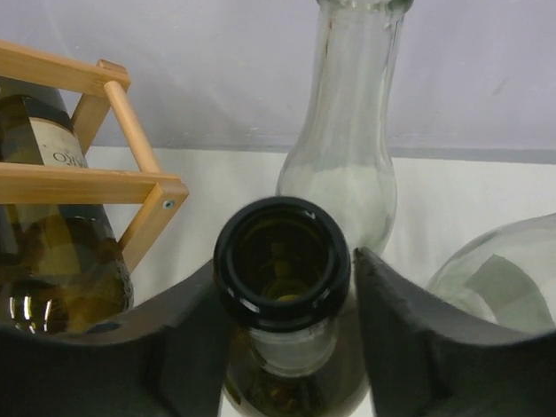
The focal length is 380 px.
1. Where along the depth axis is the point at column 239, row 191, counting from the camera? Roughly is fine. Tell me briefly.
Close to 17 inches.
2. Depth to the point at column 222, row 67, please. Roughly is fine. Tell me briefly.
I'd say 15 inches.
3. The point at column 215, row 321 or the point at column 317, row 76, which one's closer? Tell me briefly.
The point at column 215, row 321, by the look of it.
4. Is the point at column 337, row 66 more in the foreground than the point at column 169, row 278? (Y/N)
Y
